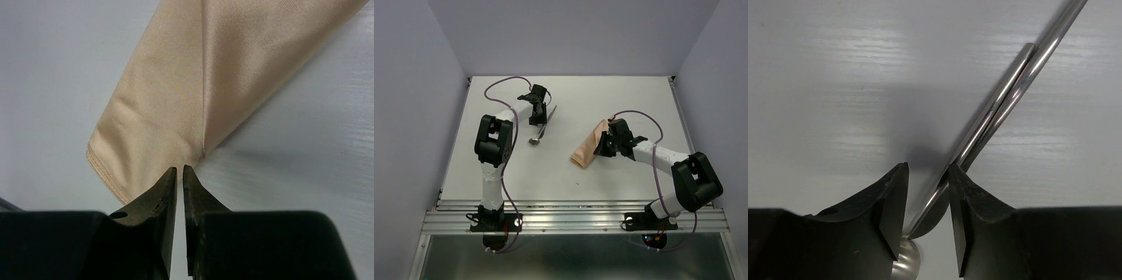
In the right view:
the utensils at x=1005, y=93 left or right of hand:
Right.
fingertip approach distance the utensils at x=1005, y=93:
2.8 centimetres.
